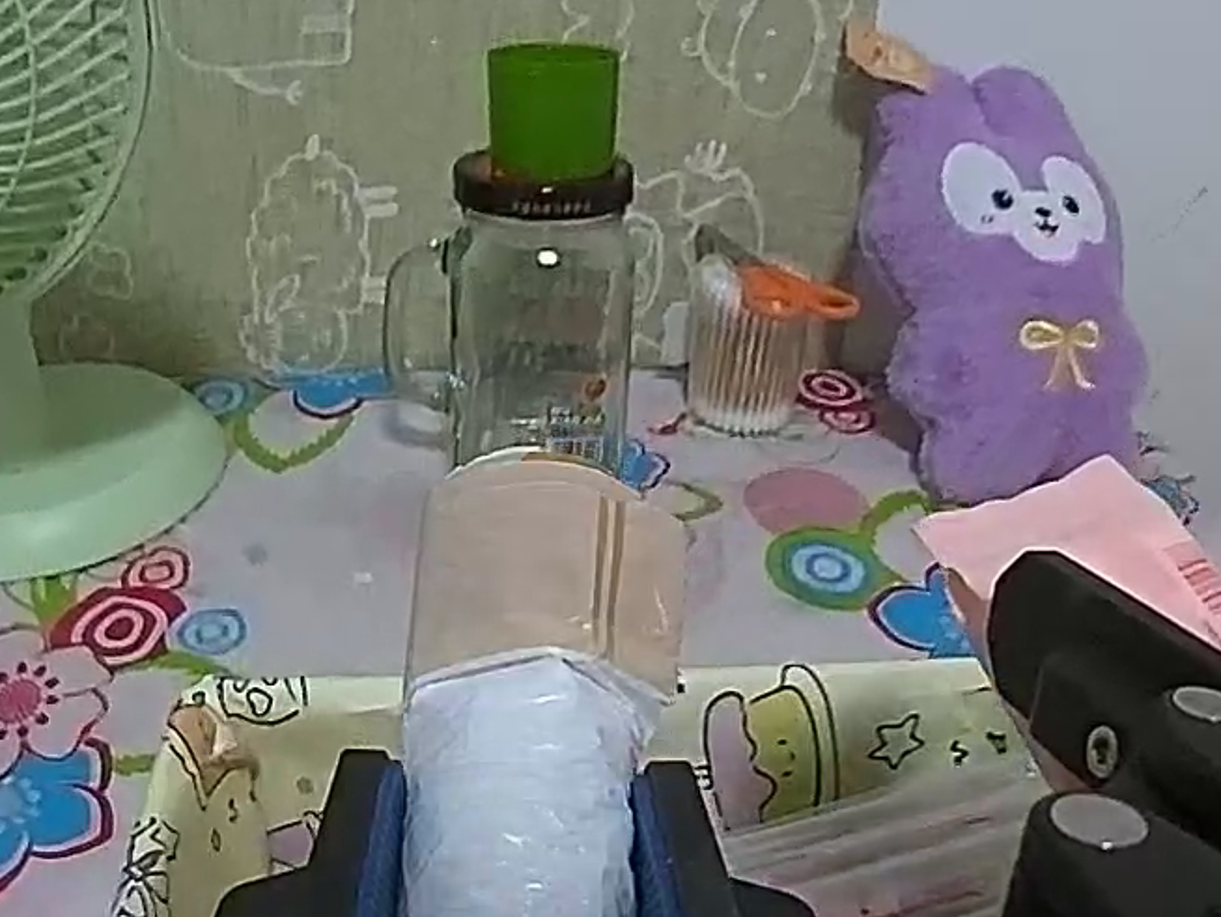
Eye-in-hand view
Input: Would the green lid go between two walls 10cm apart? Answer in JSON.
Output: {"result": true}
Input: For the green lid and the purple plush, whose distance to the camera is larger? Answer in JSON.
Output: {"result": "purple plush"}
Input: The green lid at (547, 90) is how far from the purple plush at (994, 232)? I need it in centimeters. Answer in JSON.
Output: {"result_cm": 22}
